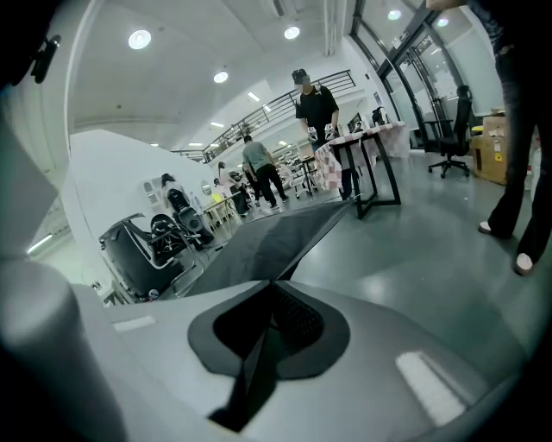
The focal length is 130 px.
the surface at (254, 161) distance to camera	2.6 meters.
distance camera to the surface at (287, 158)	5.2 meters.
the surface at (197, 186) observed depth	3.7 meters.
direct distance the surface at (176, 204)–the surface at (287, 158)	4.5 meters.
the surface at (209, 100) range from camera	4.6 meters.
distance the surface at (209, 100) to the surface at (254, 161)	5.5 meters.
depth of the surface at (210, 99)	4.6 meters.
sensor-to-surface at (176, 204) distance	2.0 meters.
